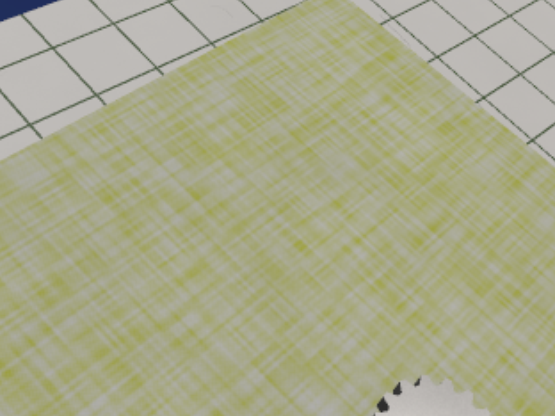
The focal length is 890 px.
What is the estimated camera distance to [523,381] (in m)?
0.306

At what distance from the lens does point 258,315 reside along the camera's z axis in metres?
0.299

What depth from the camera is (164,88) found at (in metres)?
0.349

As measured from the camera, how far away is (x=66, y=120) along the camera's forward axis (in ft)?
1.083

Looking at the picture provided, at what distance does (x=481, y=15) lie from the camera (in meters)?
0.424

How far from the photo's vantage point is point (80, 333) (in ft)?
0.922

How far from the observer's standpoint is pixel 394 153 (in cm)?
35.6

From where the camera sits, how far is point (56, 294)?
11.31 inches

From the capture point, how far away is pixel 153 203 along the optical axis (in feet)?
1.037
